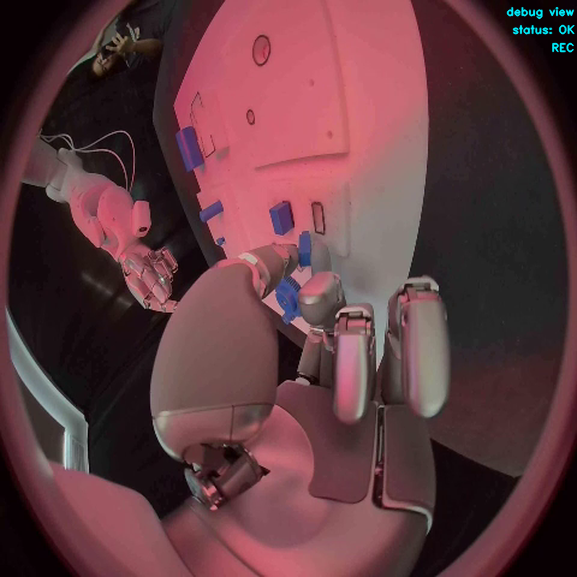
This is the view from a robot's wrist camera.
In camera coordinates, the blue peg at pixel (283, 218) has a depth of 14.6 cm.
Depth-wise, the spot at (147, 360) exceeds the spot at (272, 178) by 59.9 cm.
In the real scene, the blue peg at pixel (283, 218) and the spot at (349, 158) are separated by 7.2 cm, point to point.
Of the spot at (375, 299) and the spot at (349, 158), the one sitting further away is the spot at (375, 299).
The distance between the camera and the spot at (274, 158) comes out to 12.8 cm.
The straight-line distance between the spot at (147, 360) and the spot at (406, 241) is 122.3 cm.
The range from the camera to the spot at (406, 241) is 9.6 cm.
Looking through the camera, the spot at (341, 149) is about 8.9 cm away.
